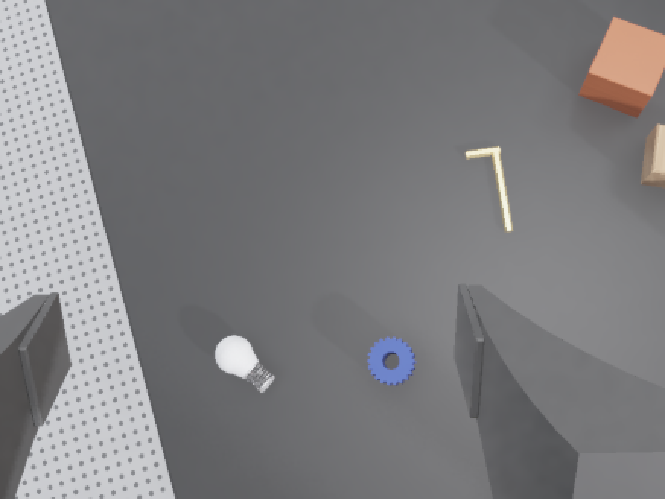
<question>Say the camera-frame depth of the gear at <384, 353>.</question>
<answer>16.7 inches</answer>
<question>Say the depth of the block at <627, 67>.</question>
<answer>16.6 inches</answer>
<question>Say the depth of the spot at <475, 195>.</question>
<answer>17.9 inches</answer>
